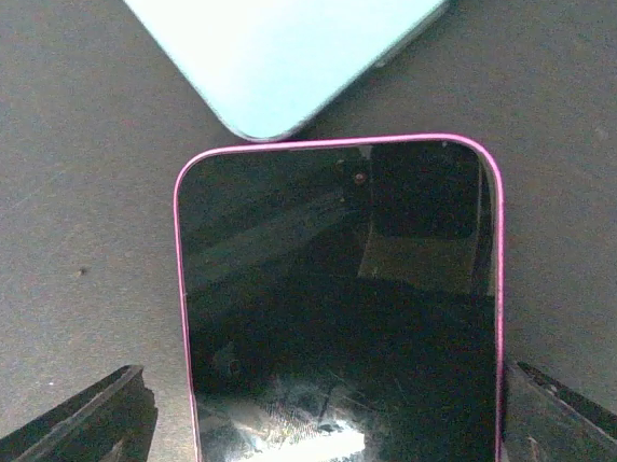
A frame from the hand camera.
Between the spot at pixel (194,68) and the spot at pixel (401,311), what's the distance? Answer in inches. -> 2.8 inches
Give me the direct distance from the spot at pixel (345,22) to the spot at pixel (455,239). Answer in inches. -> 2.0 inches
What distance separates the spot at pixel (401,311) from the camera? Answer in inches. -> 3.4 inches
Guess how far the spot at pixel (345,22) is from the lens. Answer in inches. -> 3.6 inches
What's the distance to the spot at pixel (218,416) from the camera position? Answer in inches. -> 3.7 inches
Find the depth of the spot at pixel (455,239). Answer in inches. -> 3.3 inches
